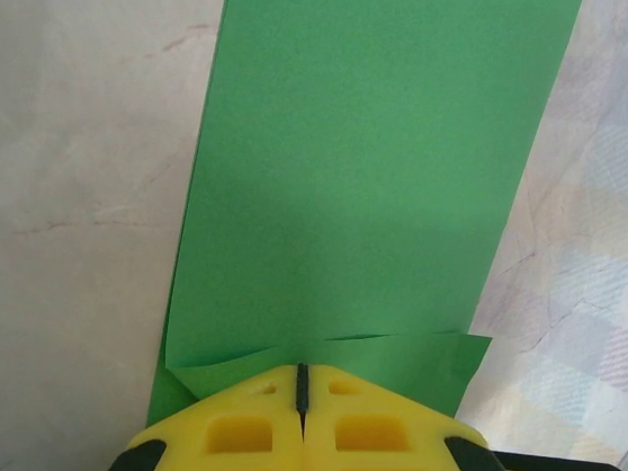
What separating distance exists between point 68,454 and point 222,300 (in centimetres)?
3.2

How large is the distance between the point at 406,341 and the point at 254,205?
6.4cm

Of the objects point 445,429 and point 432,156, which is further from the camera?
point 432,156

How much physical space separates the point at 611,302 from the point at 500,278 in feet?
0.55

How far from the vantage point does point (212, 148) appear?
0.07 metres

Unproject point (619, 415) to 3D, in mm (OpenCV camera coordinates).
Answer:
(276, 162, 410)

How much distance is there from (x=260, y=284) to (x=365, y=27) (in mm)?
50

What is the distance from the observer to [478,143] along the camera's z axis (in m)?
0.12

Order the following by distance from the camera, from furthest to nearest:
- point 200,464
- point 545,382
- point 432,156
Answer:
point 545,382
point 432,156
point 200,464

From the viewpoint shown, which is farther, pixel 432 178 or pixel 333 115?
pixel 432 178

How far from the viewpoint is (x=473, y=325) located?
5.77 inches

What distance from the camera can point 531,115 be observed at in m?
0.13

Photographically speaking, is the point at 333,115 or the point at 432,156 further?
the point at 432,156

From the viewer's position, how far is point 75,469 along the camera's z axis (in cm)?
6.7

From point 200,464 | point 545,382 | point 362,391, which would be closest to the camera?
point 200,464

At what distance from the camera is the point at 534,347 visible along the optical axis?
0.20 m

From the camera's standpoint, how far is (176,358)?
0.238ft

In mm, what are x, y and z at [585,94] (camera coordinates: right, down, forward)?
(95, -49, 155)

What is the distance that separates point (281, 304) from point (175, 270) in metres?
0.02

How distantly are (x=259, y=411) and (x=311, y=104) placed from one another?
5.1cm

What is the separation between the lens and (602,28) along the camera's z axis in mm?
149

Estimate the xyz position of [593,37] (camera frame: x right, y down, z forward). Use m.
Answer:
(0.092, -0.065, 0.146)

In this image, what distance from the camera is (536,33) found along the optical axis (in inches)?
4.71
